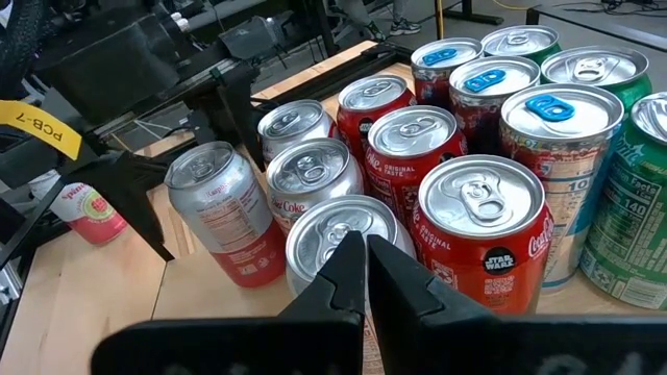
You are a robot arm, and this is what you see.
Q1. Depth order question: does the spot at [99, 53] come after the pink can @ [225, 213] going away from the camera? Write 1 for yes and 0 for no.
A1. 0

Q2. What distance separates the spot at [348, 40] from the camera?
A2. 330.3cm from the camera.

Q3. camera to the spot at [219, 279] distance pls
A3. Depth: 32.5cm.

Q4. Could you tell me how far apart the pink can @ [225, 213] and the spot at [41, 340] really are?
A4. Around 34.5cm.

